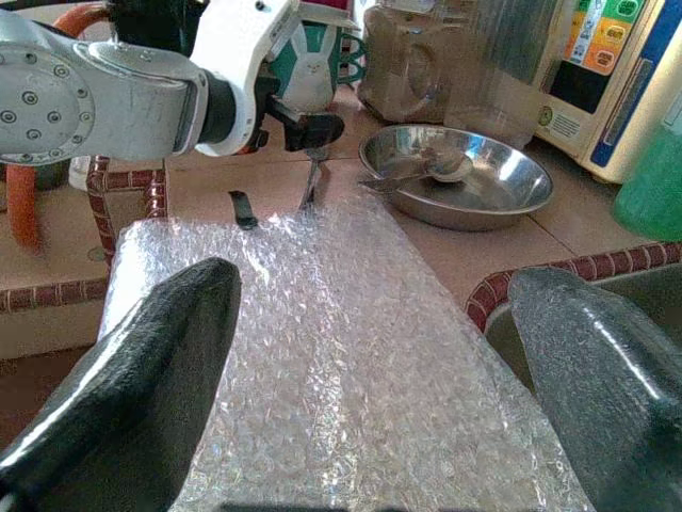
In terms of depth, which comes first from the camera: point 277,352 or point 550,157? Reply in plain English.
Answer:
Closer: point 277,352
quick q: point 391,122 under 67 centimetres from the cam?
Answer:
yep
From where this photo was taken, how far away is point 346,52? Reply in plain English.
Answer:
Approximately 48.5 centimetres.
